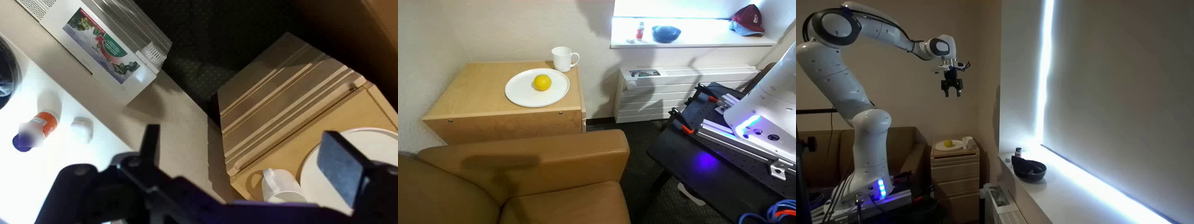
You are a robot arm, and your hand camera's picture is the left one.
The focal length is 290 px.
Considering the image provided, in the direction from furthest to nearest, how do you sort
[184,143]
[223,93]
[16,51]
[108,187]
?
[223,93] → [184,143] → [16,51] → [108,187]

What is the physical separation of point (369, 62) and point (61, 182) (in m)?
0.889

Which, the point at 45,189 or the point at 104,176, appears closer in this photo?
the point at 104,176

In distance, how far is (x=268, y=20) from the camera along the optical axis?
4.261 ft

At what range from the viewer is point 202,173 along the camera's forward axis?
2.875 ft

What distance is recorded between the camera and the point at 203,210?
0.085 metres

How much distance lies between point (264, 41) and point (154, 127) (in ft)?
4.184

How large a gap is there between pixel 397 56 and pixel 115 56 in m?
0.637

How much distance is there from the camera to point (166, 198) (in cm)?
8.8

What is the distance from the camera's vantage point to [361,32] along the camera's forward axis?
0.705 metres

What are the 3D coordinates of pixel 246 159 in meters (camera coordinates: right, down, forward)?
(0.121, 0.122, 0.762)

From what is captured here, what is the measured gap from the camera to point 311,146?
0.707 m

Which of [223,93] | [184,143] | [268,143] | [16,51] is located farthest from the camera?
[223,93]

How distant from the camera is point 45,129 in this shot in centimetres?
57.7

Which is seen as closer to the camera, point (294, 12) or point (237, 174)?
point (237, 174)

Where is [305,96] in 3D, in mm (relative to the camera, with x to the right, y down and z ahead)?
(276, -40, 775)

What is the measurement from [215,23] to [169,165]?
0.789 meters

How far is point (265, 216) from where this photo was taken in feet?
0.303

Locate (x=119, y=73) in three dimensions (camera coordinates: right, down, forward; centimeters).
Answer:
(-21.0, -10.2, 76.6)

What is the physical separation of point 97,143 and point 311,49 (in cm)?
73.7

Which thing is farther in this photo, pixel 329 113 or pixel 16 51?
pixel 329 113

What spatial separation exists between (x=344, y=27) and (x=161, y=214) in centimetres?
85.6

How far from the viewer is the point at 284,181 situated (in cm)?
68.5
